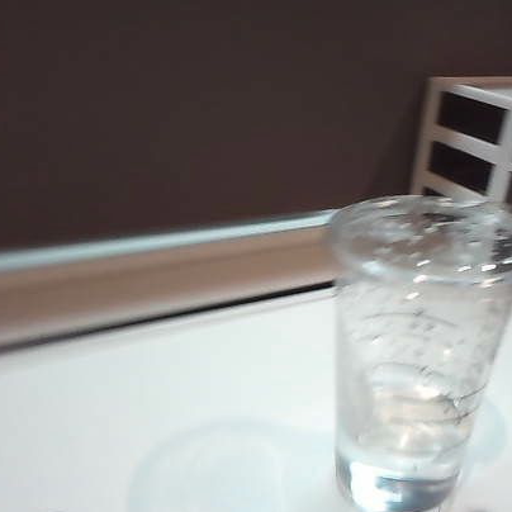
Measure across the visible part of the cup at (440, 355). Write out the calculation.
Actual size: about 15.3 cm
Endpoints: (436, 198), (445, 501)
Size in the image = sqrt((445 - 436)^2 + (501 - 198)^2) = 303 px
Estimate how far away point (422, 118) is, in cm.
62.0
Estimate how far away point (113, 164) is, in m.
0.51
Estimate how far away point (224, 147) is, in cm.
54.5
